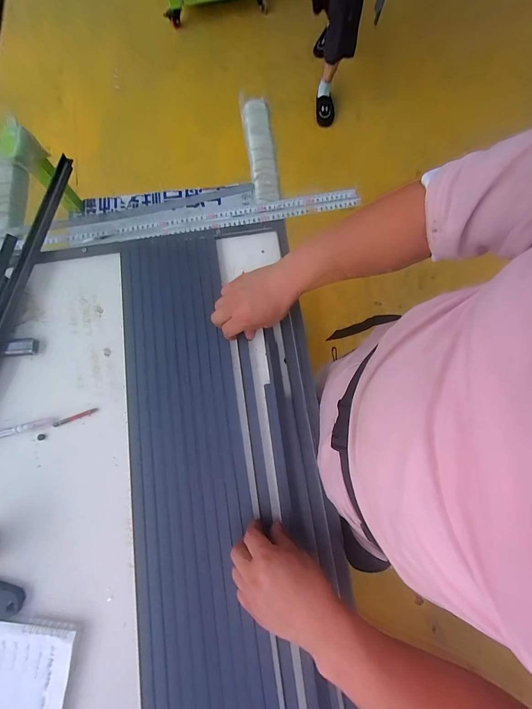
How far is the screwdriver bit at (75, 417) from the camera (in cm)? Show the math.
Endpoints: (52, 425), (98, 409)
Physical size ≈ 7.7 cm
Size in the image = √((98 - 52)² + (425 - 409)²) = 49 px
Focal length ≈ 300 px
Distance from the camera = focal length × physical size / size in the image = 300 × 7.7 / 49 = 47.1 cm
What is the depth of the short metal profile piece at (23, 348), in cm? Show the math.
Endpoints: (4, 350), (39, 348)
Physical size ≈ 5.7 cm
Size in the image = √((39 - 4)² + (350 - 348)²) = 35 px
Distance from the camera = focal length × physical size / size in the image = 300 × 5.7 / 35 = 48.9 cm
